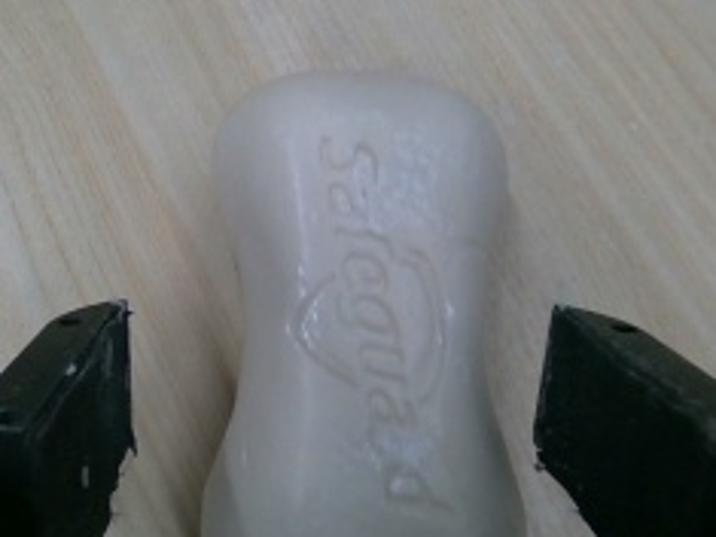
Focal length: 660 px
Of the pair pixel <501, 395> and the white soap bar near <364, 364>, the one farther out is pixel <501, 395>.
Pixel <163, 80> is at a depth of 13.3 cm.
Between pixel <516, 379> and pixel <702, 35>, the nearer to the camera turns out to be pixel <516, 379>.
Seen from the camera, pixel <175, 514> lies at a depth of 11.6 cm.
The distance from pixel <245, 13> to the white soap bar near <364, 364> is 8.4 cm.
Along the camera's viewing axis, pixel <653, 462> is 7.7 cm out.
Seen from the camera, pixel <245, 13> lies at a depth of 14.0 cm.
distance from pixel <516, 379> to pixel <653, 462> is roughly 5.9 cm
